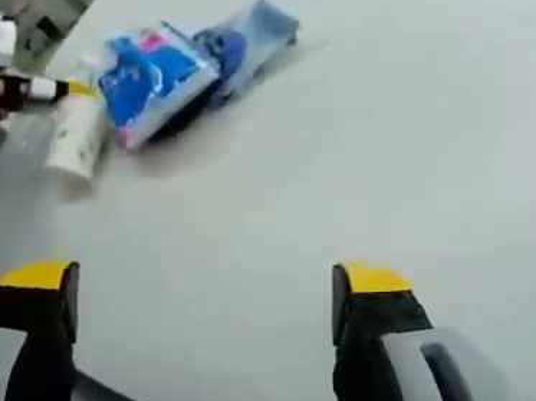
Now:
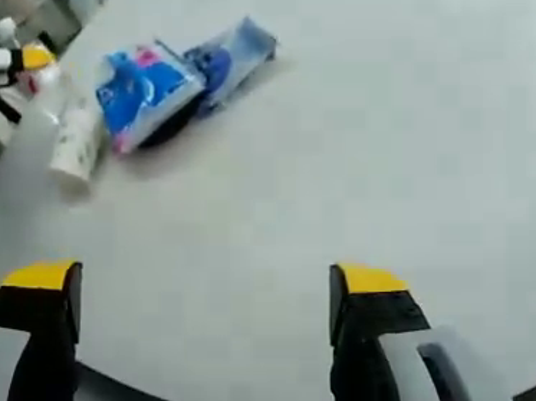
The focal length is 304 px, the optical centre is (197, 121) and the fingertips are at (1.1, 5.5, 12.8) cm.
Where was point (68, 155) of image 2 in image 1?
[67, 151]
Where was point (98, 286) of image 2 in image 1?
[97, 286]
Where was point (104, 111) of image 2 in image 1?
[107, 101]
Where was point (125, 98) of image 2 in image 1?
[131, 87]
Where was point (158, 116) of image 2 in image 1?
[168, 107]
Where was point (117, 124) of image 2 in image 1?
[121, 115]
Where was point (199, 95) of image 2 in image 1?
[212, 84]
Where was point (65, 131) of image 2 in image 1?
[64, 124]
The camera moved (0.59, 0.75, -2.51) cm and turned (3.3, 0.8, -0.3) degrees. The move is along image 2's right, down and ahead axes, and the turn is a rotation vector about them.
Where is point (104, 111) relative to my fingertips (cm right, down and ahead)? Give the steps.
Same point in image 1: (107, 101)
Lens distortion: small
Corrected for the turn = (107, 101) rotated by (-3.3, -0.8, 0.3) degrees = (103, 118)
Shift in y = 118 − 111 = 7 px, too small to triangulate
Estimated depth ≈ 34.3 cm
Right of the camera ≈ -10.9 cm
Down from the camera ≈ -1.2 cm
Offset = (right, down, depth) − fingertips = (-10.9, -1.2, 34.3) − (1.1, 5.5, 12.8) = (-12.0, -6.7, 21.5) cm
Between the fingers? no
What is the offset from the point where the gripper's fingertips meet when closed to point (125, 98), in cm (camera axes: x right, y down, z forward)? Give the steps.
Same point in image 1: (131, 87)
Lens distortion: small
Corrected for the turn = (131, 87) rotated by (-3.3, -0.8, 0.3) degrees = (127, 104)
Shift in y = 104 − 98 = 6 px, too small to triangulate
Estimated depth ≈ 33.2 cm
Right of the camera ≈ -8.0 cm
Down from the camera ≈ -2.6 cm
Offset = (right, down, depth) − fingertips = (-8.0, -2.6, 33.2) − (1.1, 5.5, 12.8) = (-9.1, -8.1, 20.4) cm
Between the fingers? no
